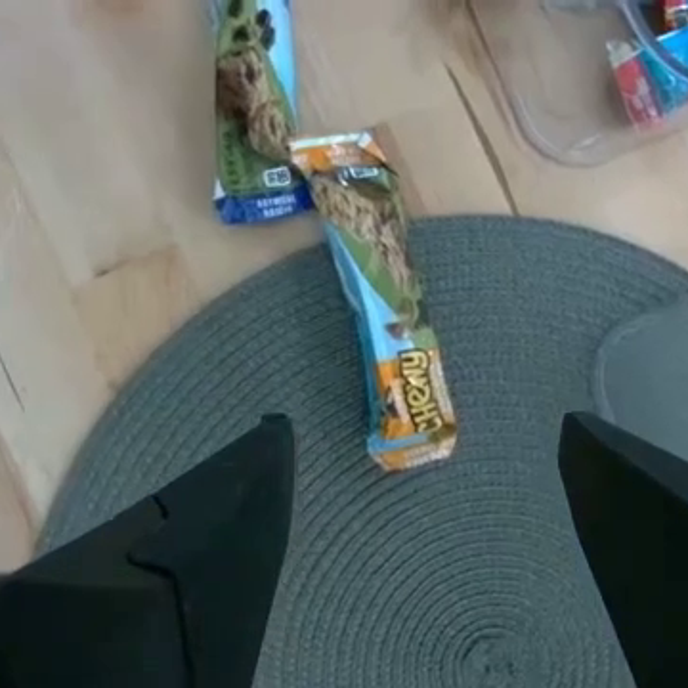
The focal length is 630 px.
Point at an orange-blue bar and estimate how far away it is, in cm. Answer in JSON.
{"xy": [388, 354], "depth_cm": 23.6}
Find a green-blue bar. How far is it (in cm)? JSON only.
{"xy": [257, 96], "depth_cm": 23.5}
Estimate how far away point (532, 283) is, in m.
0.27
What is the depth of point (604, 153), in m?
0.27
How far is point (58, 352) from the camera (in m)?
0.24
